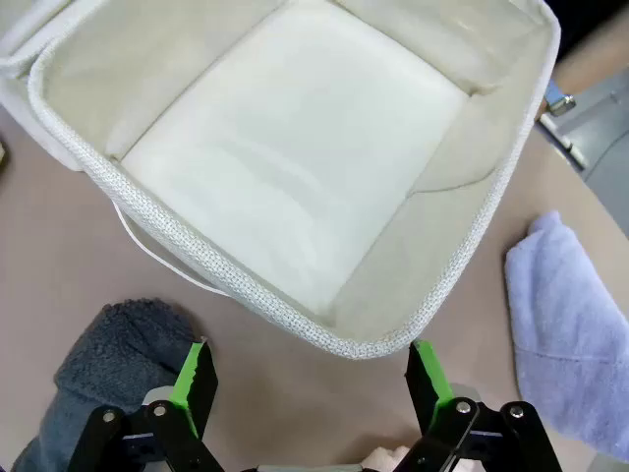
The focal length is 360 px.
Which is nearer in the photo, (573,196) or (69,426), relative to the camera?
(69,426)

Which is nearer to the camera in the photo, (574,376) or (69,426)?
(69,426)

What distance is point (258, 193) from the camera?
258 mm

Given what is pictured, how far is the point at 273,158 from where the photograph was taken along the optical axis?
26.5 centimetres

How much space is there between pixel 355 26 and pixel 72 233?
312 millimetres

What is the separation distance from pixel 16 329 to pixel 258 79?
293 millimetres

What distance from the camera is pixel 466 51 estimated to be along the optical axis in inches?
10.24

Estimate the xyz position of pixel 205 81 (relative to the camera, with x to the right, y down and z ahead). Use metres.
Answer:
(-0.091, -0.136, 0.269)

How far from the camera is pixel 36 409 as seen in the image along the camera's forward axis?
7.88 inches

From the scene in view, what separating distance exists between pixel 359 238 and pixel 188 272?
126 millimetres

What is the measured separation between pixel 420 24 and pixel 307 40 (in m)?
0.10

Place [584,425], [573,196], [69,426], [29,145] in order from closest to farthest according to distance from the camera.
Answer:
1. [69,426]
2. [584,425]
3. [29,145]
4. [573,196]

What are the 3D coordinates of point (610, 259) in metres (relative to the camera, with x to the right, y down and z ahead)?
(0.346, 0.018, 0.313)

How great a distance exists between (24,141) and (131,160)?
0.405 feet

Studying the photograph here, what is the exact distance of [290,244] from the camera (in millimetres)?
254

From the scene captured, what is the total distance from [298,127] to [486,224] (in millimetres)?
182

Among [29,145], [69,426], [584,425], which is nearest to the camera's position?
[69,426]

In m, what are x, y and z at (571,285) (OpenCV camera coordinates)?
(0.192, 0.031, 0.217)

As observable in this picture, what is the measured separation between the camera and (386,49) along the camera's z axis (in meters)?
0.30

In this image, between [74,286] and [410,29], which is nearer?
[74,286]

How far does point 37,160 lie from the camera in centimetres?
23.5

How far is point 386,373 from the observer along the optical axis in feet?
0.82

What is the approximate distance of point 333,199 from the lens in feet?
0.87
